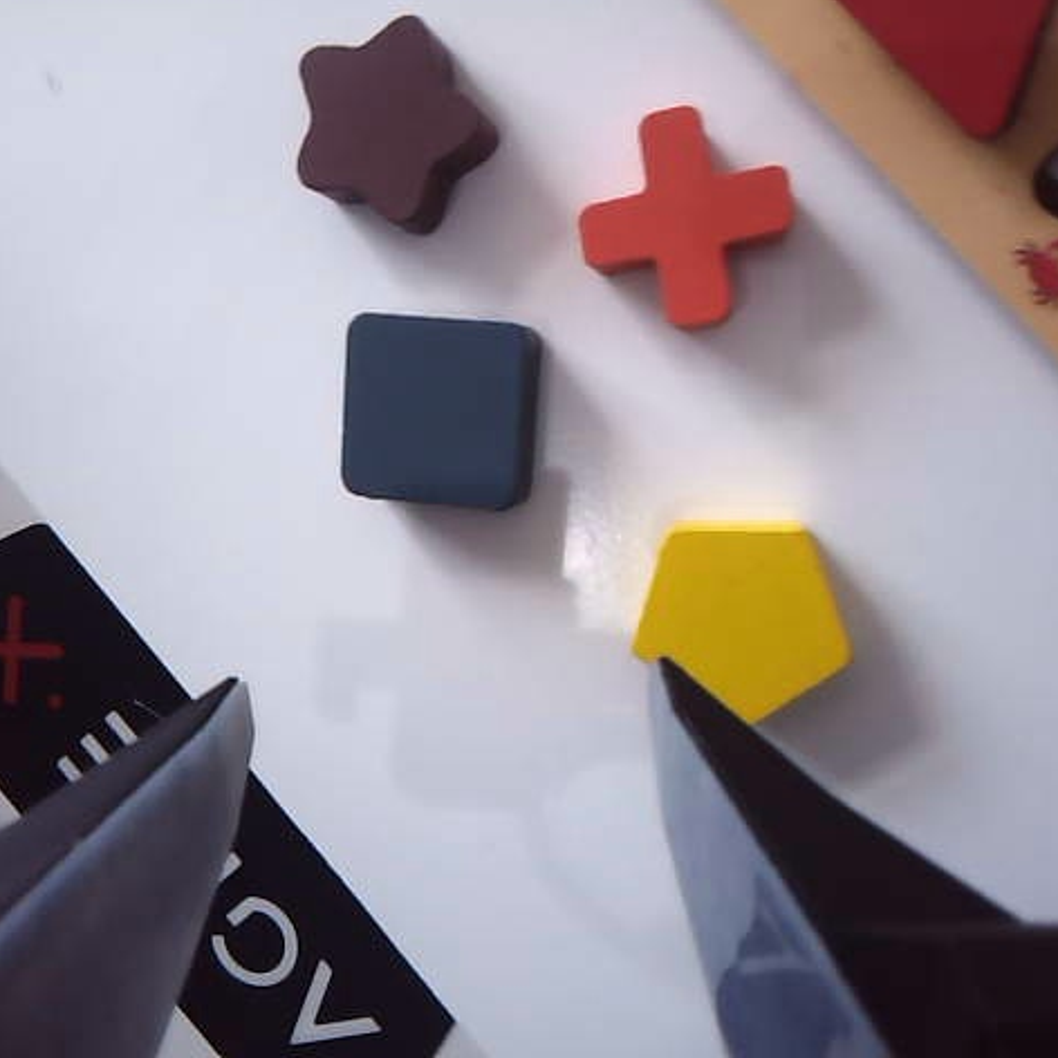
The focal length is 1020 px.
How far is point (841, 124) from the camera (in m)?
0.168
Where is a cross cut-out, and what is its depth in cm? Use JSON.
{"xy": [691, 211], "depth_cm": 17.2}
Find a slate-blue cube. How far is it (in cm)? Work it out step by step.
Position in the image: (442, 391)
Edges: (345, 405), (535, 418)
Apparent size = √((535 - 345)² + (418 - 405)²) = 190 px
Actual size ≈ 3.6 cm
Distance from the camera = focal length · actual size / apparent size = 1020 · 3.6 / 190 = 19.3 cm
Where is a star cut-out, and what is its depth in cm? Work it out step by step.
Position in the image: (393, 137)
Edges: (305, 182), (454, 86)
Apparent size = √((454 - 305)² + (182 - 86)²) = 177 px
Actual size ≈ 3.2 cm
Distance from the camera = focal length · actual size / apparent size = 1020 · 3.2 / 177 = 18.4 cm
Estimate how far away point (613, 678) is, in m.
0.201
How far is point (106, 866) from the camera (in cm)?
8.5
